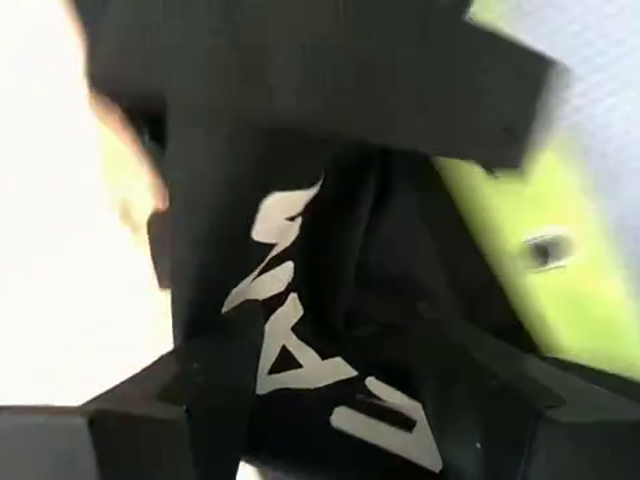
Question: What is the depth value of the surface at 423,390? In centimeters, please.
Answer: 9.5

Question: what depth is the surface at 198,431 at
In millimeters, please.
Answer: 58

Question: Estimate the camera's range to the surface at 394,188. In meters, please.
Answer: 0.147

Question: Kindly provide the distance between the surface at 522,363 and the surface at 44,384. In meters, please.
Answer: 0.336

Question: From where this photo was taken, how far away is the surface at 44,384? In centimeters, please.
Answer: 29.9

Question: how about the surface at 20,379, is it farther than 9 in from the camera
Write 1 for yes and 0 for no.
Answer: 1

